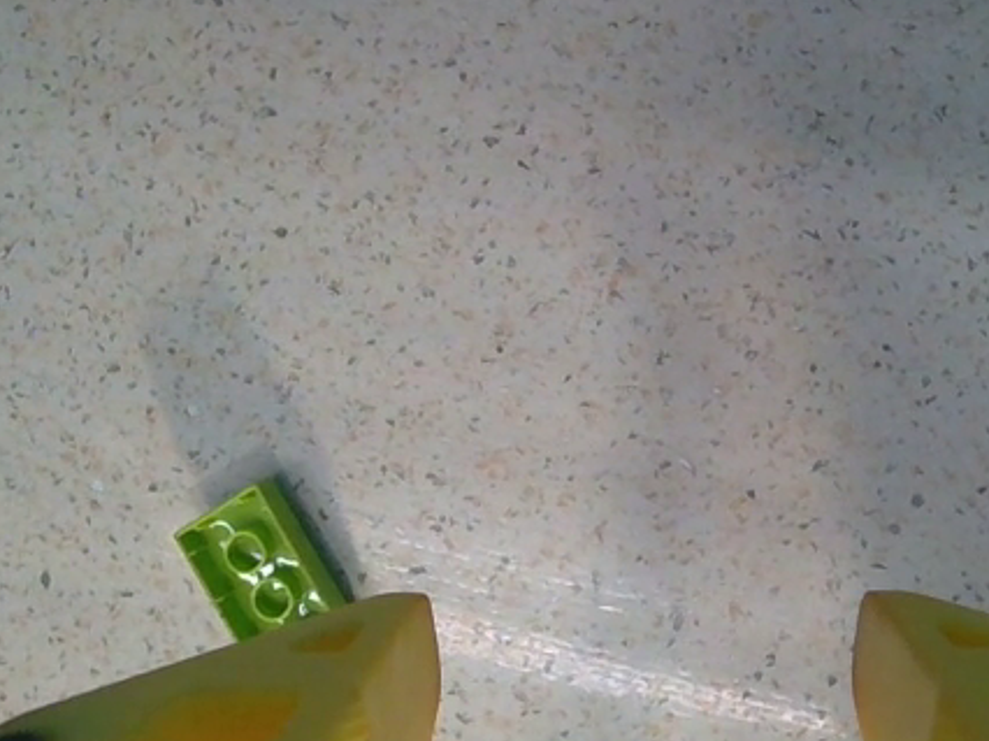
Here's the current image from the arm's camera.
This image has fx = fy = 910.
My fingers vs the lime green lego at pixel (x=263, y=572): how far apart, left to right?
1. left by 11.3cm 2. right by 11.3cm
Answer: 1
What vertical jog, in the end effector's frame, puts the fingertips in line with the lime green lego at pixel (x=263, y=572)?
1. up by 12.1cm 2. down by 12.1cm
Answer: 2
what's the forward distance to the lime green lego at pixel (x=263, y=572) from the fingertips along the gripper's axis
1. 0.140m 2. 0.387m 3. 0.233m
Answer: 1
